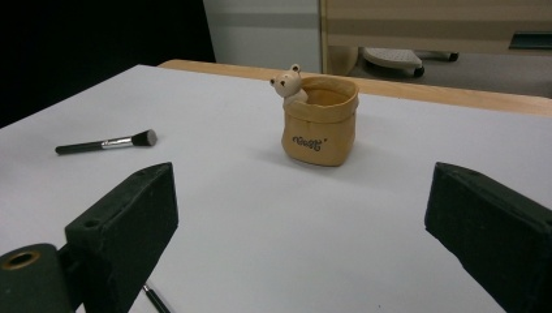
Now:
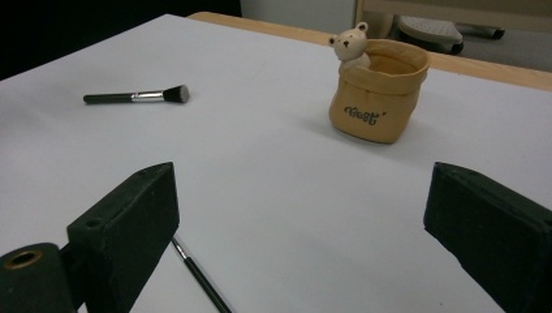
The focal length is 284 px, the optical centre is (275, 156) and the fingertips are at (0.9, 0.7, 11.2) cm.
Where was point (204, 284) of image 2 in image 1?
out of view
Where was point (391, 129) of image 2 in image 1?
[335, 153]
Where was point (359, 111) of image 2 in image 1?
[305, 140]
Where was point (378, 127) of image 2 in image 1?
[323, 152]
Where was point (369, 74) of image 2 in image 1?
[306, 107]
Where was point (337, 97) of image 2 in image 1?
[286, 129]
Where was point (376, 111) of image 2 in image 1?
[319, 138]
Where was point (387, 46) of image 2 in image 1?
[324, 81]
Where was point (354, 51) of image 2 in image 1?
[291, 89]
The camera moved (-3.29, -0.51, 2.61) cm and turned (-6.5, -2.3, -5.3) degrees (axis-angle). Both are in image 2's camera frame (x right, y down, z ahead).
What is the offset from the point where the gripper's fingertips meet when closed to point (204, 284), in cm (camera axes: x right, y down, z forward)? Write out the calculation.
In image 1: out of view, so can't triangulate
Depth ≈ 19.5 cm
Right of the camera = (x - centre x) × depth / focal length = (204 - 275) × 19.5 / 284 = -4.9 cm
Down from the camera = (y - centre y) × depth / focal length = (284 - 156) × 19.5 / 284 = 8.8 cm
From the fingertips = (right, down, depth) - fingertips = (-4.9, 8.8, 19.5) - (0.9, 0.7, 11.2) = (-5.8, 8.1, 8.3) cm
Between the fingers? no
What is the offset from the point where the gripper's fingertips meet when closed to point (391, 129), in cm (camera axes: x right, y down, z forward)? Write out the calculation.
In image 1: (335, 153)
Lens distortion: small
Corrected for the turn = (335, 153) rotated by (6.5, 2.3, 5.3) degrees = (349, 127)
Disparity in x = 349 - 391 = -42 px
Pixels from centre = 349 - 275 = 74 px
Depth = (focal length × move right - pixels from centre × move ahead) / disparity = (284 × (-3.29) - 74 × 2.61) / (-42) = (-934.36 - 193.14) / (-42) = -1127.5 / (-42) = 26.8 cm
Right of the camera = (x - centre x) × depth / focal length = (391 - 275) × 26.8 / 284 = 10.9 cm
Down from the camera = (y - centre y) × depth / focal length = (129 - 156) × 26.8 / 284 = -2.5 cm
From the fingertips = (right, down, depth) - fingertips = (10.9, -2.5, 26.8) - (0.9, 0.7, 11.2) = (10.0, -3.2, 15.6) cm
Between the fingers? no
